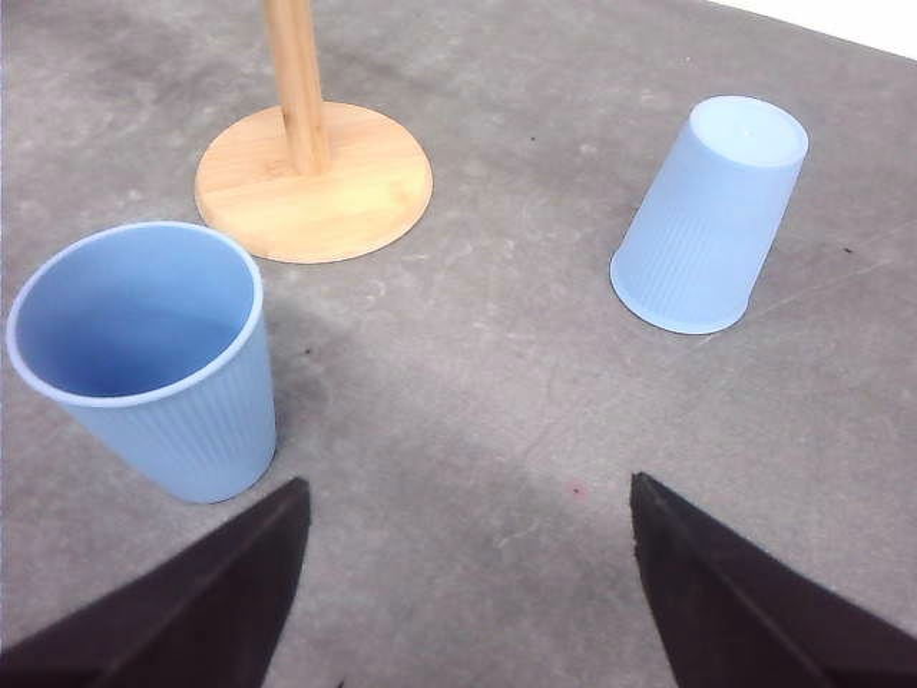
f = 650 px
Edge to edge, the cup seen at (145, 360) spans 0.109 metres.
In this image, the depth of the cup seen at (145, 360) is roughly 0.286 metres.
